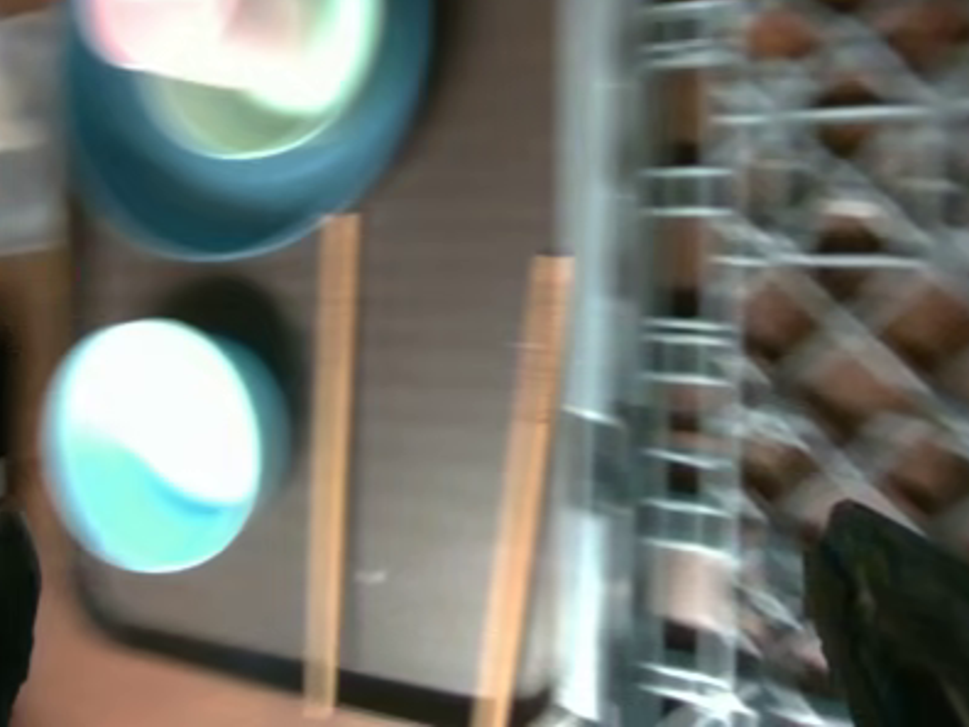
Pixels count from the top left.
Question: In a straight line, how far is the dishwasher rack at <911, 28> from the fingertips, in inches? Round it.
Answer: About 12 inches.

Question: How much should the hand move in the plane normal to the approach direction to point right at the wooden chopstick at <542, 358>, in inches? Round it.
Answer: 2 inches right / 4 inches down.

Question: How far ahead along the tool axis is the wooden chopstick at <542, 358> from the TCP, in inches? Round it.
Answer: About 9 inches.

